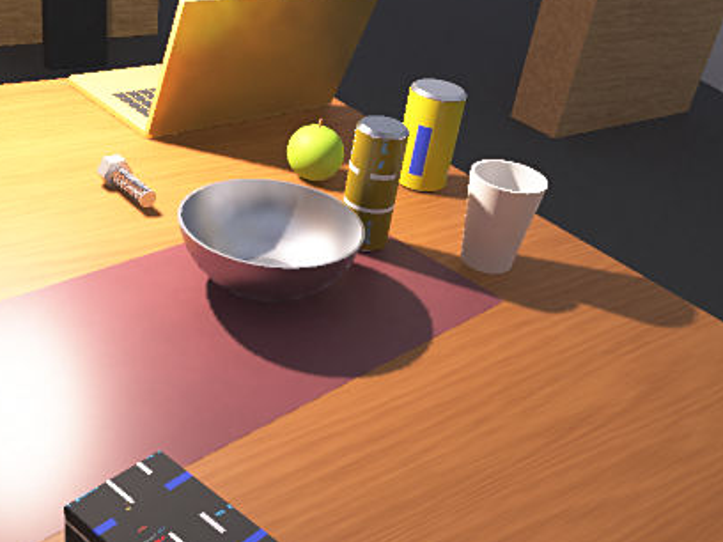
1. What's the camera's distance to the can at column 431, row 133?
1.052 m
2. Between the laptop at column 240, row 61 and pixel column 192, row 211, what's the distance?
0.323 m
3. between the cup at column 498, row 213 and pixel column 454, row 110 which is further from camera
Pixel column 454, row 110
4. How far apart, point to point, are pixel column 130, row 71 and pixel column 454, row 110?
0.499 m
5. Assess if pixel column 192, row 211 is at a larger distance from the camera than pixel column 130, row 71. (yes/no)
No
